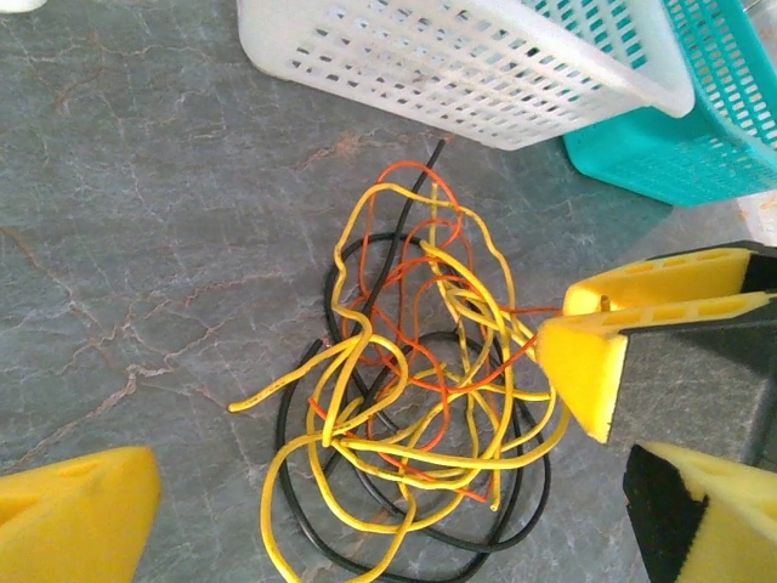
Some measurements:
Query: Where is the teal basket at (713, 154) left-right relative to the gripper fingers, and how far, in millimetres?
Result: About 224 millimetres to the right, I think.
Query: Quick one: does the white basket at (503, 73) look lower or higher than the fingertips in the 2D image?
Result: In the 2D image, the white basket at (503, 73) appears higher than the fingertips.
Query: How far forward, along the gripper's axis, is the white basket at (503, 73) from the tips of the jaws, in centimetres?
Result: The white basket at (503, 73): 17.6 centimetres.
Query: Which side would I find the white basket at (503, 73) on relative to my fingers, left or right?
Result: Right, no doubt.
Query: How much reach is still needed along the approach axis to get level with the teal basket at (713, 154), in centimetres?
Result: It's 27.1 centimetres.
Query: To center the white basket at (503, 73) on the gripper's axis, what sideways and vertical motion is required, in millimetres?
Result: The gripper should go 52 millimetres to the right and 67 millimetres up.
